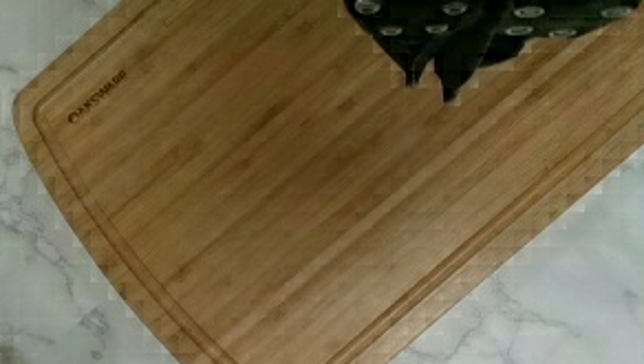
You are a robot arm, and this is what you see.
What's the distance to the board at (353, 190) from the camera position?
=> about 435 millimetres
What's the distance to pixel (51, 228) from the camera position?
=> about 472 millimetres
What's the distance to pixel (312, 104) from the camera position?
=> about 445 millimetres
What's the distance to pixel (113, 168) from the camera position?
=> about 450 millimetres
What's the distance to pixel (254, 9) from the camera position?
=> about 460 millimetres
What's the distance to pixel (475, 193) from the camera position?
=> about 429 millimetres
